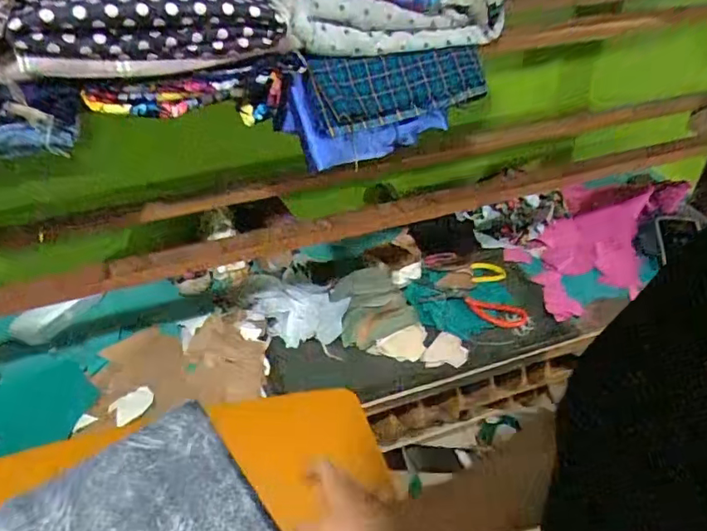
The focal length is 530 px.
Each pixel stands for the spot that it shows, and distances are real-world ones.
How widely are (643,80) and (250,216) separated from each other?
843mm

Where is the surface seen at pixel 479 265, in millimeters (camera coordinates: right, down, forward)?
(243, -1, 1031)

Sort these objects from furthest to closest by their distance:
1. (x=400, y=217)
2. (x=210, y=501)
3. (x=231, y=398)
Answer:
(x=231, y=398), (x=400, y=217), (x=210, y=501)

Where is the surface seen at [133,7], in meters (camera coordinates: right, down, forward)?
(-0.183, -0.214, 0.443)

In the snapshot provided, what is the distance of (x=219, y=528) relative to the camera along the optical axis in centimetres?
58.3

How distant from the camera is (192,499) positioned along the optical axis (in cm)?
61.0

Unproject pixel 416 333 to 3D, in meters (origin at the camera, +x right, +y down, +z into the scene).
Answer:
(0.109, 0.118, 0.917)

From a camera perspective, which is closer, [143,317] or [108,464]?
[108,464]

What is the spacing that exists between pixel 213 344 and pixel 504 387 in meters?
0.601

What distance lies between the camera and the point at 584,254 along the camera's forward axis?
1.071 meters

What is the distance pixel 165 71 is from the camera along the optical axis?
50.2cm

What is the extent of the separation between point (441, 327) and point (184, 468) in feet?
1.571

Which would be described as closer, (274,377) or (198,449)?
(198,449)

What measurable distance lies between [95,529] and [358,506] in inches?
11.98

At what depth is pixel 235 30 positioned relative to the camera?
495mm

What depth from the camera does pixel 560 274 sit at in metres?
1.042

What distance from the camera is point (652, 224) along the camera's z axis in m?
1.070

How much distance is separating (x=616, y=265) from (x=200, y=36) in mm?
880

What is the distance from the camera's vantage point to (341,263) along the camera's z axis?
3.652 ft

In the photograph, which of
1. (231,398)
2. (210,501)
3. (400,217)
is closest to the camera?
(210,501)

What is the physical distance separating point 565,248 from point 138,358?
833mm

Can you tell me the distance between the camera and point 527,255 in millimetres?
1081

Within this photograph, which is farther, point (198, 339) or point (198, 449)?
point (198, 339)
